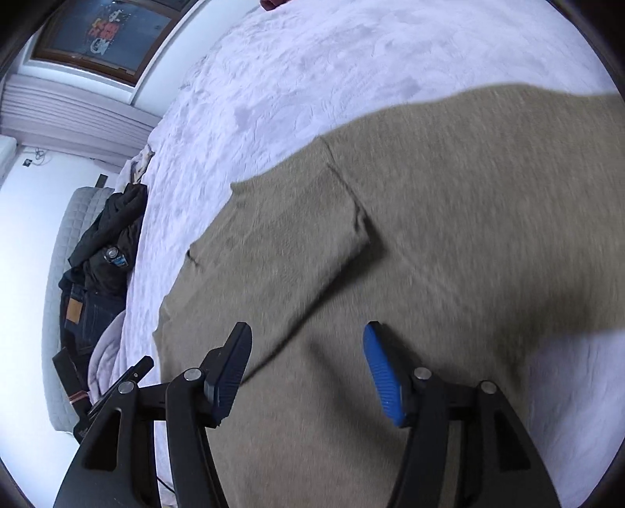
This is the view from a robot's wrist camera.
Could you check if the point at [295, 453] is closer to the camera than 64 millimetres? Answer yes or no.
No

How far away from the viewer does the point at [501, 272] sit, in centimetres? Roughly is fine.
9

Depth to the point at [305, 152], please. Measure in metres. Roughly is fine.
0.20

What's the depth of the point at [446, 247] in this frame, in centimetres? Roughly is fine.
11

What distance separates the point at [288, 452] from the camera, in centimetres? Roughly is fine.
15

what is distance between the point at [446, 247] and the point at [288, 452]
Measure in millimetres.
181

